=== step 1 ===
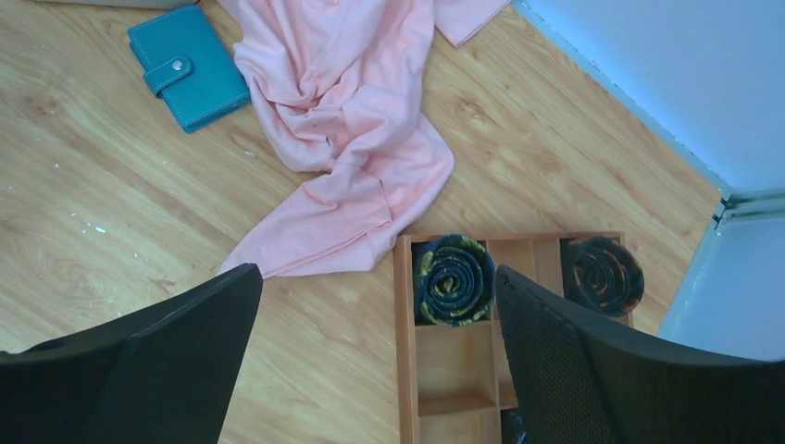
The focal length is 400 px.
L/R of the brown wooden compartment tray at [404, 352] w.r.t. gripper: right
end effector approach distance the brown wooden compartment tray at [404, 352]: 70 mm
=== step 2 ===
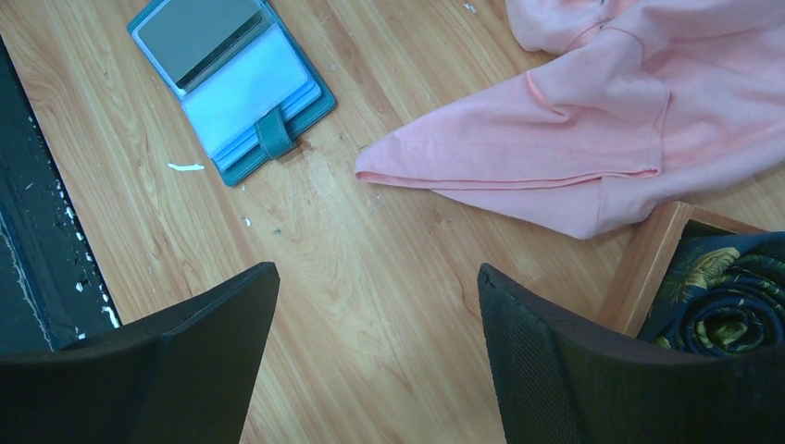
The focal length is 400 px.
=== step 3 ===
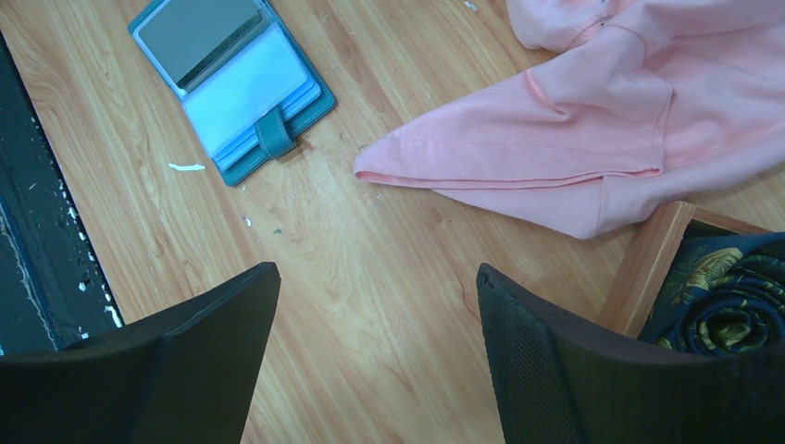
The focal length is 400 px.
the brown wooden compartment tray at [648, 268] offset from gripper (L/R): 133 mm to the right
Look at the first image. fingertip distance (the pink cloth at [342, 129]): 274 mm
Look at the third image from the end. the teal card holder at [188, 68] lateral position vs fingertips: 187 mm to the left
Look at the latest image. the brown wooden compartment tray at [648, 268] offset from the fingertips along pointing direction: 26 mm
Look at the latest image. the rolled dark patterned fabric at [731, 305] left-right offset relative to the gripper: 161 mm to the right
